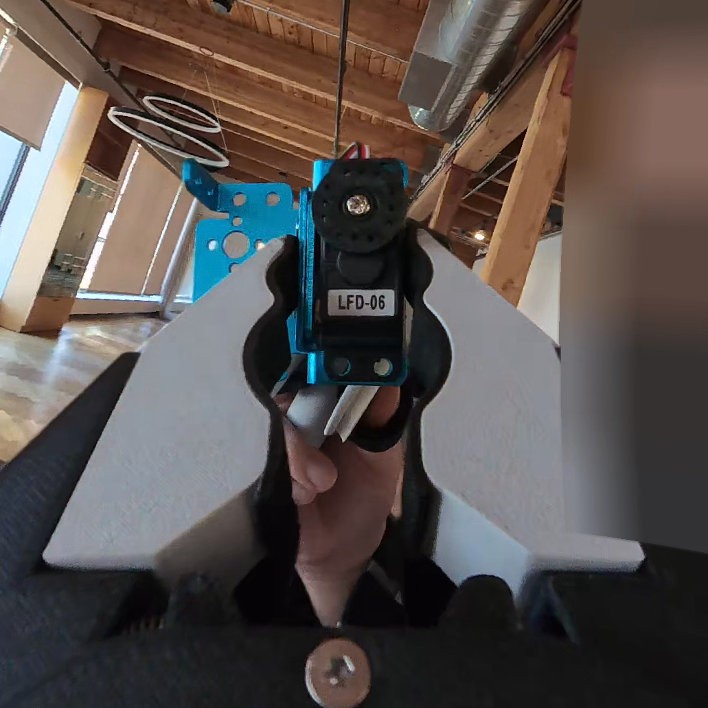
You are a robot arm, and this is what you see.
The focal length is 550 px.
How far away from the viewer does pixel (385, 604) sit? About 326 millimetres from the camera.
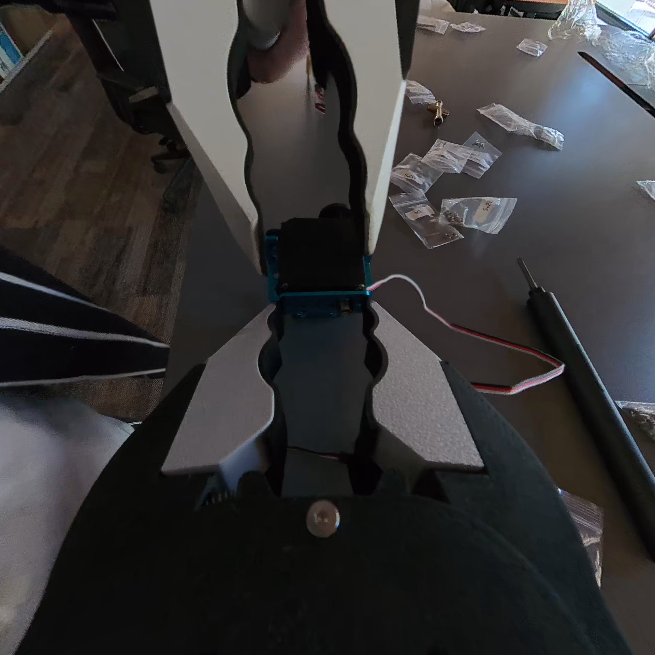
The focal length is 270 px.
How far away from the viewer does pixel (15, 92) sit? About 2137 millimetres from the camera.
